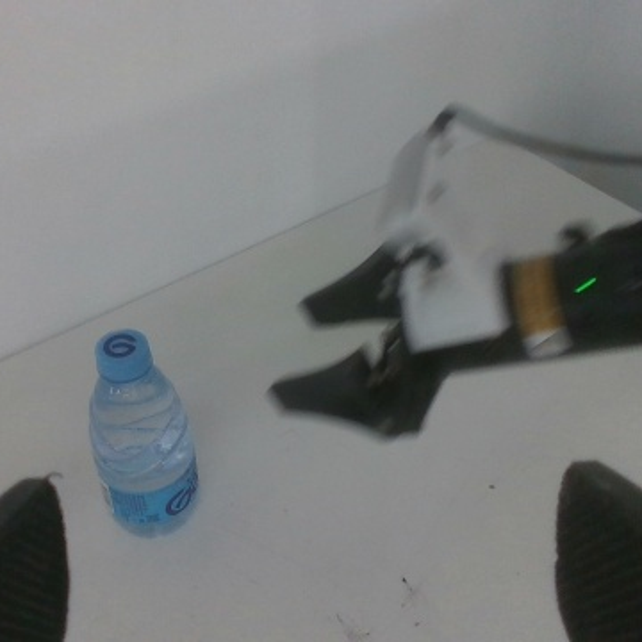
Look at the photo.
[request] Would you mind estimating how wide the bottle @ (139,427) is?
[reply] Approx. 6.1 centimetres.
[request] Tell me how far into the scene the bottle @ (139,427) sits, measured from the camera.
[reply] Approx. 49.4 centimetres.
